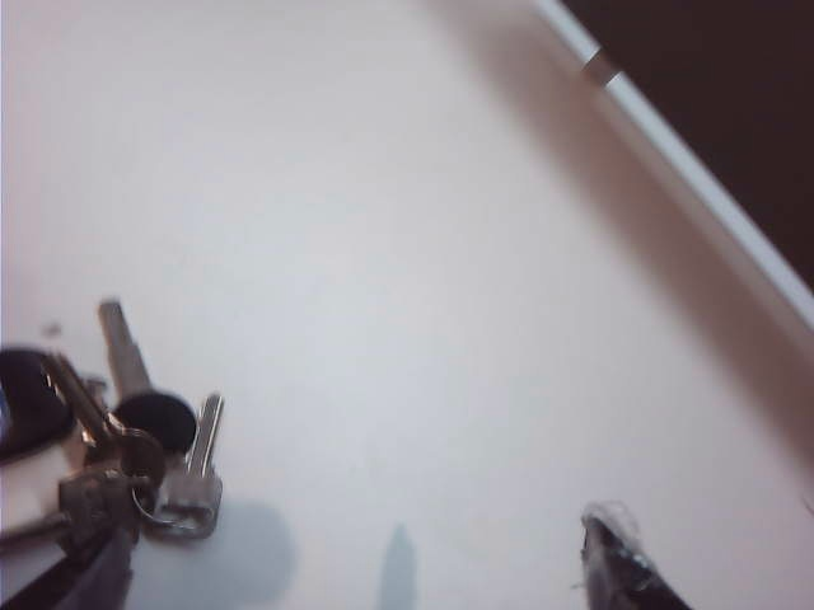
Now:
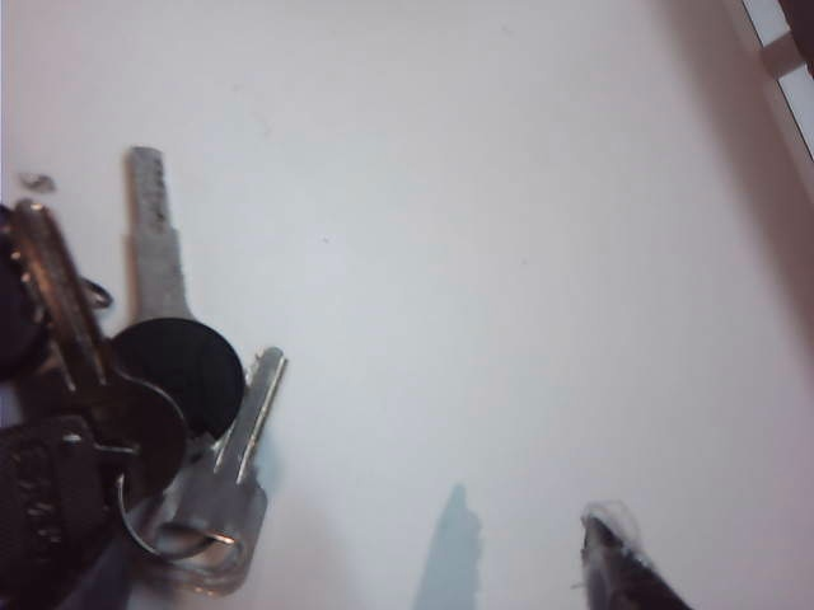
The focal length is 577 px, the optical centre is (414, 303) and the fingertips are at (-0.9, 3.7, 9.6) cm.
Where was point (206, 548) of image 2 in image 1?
[190, 515]
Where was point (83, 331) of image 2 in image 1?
[94, 412]
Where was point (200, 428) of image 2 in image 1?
[173, 448]
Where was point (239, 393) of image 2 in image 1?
[192, 424]
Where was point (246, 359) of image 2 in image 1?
[196, 404]
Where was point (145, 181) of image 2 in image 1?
[112, 320]
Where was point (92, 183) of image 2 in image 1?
[82, 327]
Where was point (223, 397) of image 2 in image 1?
[183, 430]
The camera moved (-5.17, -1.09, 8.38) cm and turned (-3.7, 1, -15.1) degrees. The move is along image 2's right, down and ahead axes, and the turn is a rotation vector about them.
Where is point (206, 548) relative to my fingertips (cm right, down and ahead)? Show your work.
Match in image 1: (190, 515)
Lens distortion: small
Without the rotation = (190, 515) rotated by (3.7, -1, 15.1) degrees = (140, 410)
Disparity in y = 410 - 548 = -138 px
Pixels from centre = 410 - 303 = 107 px
Depth = (focal length * move down - pixels from centre * move ahead) / disparity = (577 * (-1.09) - 107 * 8.38) / (-138) = (-628.93 - 896.66) / (-138) = -1525.59 / (-138) = 11.1 cm
Right of the camera = (x - centre x) * depth / focal length = (206 - 414) * 11.1 / 577 = -4.0 cm
Down from the camera = (y - centre y) * depth / focal length = (548 - 303) * 11.1 / 577 = 4.7 cm
Offset = (right, down, depth) - fingertips = (-4.0, 4.7, 11.1) - (-0.9, 3.7, 9.6) = (-3.1, 1.0, 1.5) cm
Would the fingertips close on that exact spot? maybe
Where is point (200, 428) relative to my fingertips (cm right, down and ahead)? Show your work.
Match in image 1: (173, 448)
Lens distortion: small
Without the rotation = (173, 448) rotated by (3.7, -1, 15.1) degrees = (139, 342)
Disparity in y = 342 - 428 = -86 px
Pixels from centre = 342 - 303 = 39 px
Depth = (focal length * move down - pixels from centre * move ahead) / disparity = (577 * (-1.09) - 39 * 8.38) / (-86) = (-628.93 - 326.82) / (-86) = -955.75 / (-86) = 11.1 cm
Right of the camera = (x - centre x) * depth / focal length = (200 - 414) * 11.1 / 577 = -4.1 cm
Down from the camera = (y - centre y) * depth / focal length = (428 - 303) * 11.1 / 577 = 2.4 cm
Offset = (right, down, depth) - fingertips = (-4.1, 2.4, 11.1) - (-0.9, 3.7, 9.6) = (-3.2, -1.3, 1.5) cm
Would the fingertips close on that exact spot? no
